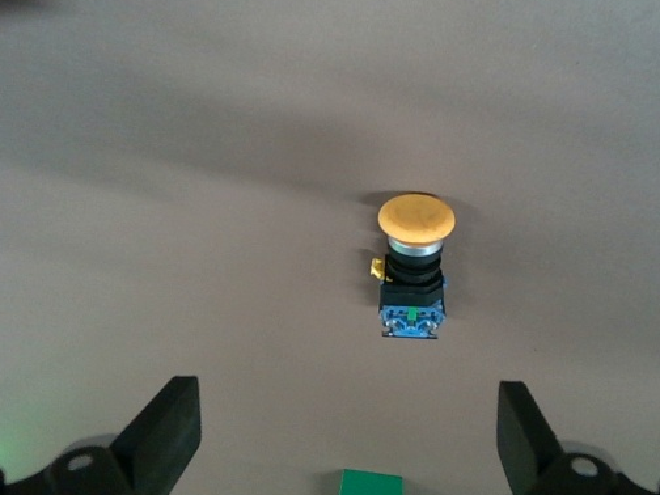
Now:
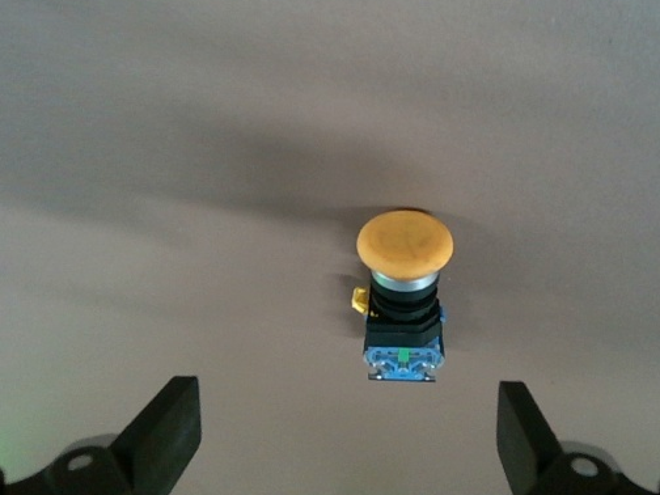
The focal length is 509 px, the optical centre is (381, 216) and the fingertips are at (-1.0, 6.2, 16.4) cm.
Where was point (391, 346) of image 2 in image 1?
[402, 306]
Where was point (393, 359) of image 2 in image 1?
[403, 318]
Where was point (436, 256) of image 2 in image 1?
[442, 226]
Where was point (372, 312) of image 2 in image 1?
[387, 277]
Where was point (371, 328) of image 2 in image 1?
[386, 289]
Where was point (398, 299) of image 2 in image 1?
[409, 263]
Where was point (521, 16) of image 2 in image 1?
[510, 42]
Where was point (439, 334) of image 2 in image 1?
[441, 297]
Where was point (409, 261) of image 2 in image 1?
[420, 229]
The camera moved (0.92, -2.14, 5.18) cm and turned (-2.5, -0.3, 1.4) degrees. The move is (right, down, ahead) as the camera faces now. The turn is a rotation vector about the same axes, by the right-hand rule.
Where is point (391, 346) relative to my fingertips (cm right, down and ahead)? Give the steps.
Match in image 1: (402, 306)
Lens distortion: small
Without the rotation = (402, 306) rotated by (2.5, 0.3, -1.4) degrees = (406, 283)
Shift in y = 283 - 346 = -63 px
Pixels from centre = 283 - 216 = 67 px
Depth = (focal length · move down - pixels from centre · move ahead) / shift = (509 · (-2.14) - 67 · 5.18) / (-63) = (-1089.26 - 347.06) / (-63) = -1436.32 / (-63) = 22.8 cm
Right of the camera = (x - centre x) · depth / focal length = (391 - 381) · 22.8 / 509 = 0.4 cm
Down from the camera = (y - centre y) · depth / focal length = (346 - 216) · 22.8 / 509 = 5.8 cm
From the fingertips = (right, down, depth) - fingertips = (0.4, 5.8, 22.8) - (-1.0, 6.2, 16.4) = (1.4, -0.4, 6.4) cm
Between the fingers? no
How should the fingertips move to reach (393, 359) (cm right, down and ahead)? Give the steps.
Match in image 1: (403, 318)
Lens distortion: small
Without the rotation = (403, 318) rotated by (2.5, 0.3, -1.4) degrees = (408, 295)
Shift in y = 295 - 359 = -64 px
Pixels from centre = 295 - 216 = 79 px
Depth = (focal length · move down - pixels from centre · move ahead) / shift = (509 · (-2.14) - 79 · 5.18) / (-64) = (-1089.26 - 409.22) / (-64) = -1498.48 / (-64) = 23.4 cm
Right of the camera = (x - centre x) · depth / focal length = (393 - 381) · 23.4 / 509 = 0.6 cm
Down from the camera = (y - centre y) · depth / focal length = (359 - 216) · 23.4 / 509 = 6.6 cm
From the fingertips = (right, down, depth) - fingertips = (0.6, 6.6, 23.4) - (-1.0, 6.2, 16.4) = (1.6, 0.4, 7.0) cm
Between the fingers? no
